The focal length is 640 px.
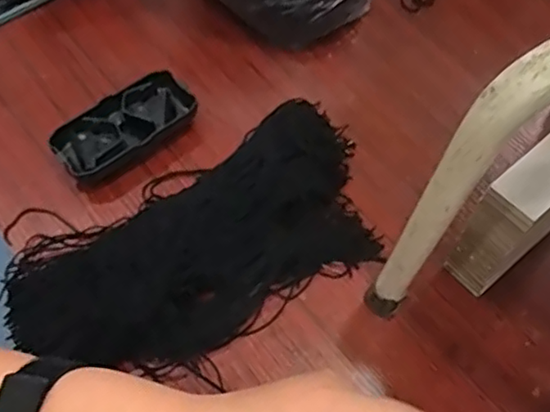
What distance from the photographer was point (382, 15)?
1.913ft

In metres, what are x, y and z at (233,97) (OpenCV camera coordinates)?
(-0.036, -0.094, 0.554)

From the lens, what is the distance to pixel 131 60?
1.834ft

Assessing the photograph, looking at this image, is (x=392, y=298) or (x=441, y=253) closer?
(x=392, y=298)

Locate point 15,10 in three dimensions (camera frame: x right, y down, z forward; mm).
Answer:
(-232, -175, 573)

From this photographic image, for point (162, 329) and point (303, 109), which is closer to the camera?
point (162, 329)

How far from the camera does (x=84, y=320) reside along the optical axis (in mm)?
401

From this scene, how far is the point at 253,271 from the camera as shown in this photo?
438mm

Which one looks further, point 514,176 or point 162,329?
point 162,329

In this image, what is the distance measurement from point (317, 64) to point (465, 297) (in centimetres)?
23.9

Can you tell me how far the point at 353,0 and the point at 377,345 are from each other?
29.1 centimetres

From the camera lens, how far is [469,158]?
0.264 m

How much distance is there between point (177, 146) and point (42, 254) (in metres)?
0.131

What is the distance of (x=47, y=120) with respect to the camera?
1.740 feet

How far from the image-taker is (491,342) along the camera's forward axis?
42.9cm

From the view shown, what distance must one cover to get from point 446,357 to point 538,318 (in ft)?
0.234

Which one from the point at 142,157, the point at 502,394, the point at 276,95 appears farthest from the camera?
the point at 276,95

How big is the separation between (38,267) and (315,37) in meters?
0.292

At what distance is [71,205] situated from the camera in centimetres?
48.2

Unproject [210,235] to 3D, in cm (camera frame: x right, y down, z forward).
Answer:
(-4.4, 2.0, 43.4)

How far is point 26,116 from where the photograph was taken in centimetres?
52.6

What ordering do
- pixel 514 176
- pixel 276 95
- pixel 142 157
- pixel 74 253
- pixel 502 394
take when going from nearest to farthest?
1. pixel 514 176
2. pixel 502 394
3. pixel 74 253
4. pixel 142 157
5. pixel 276 95

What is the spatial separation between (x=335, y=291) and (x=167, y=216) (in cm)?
12.9
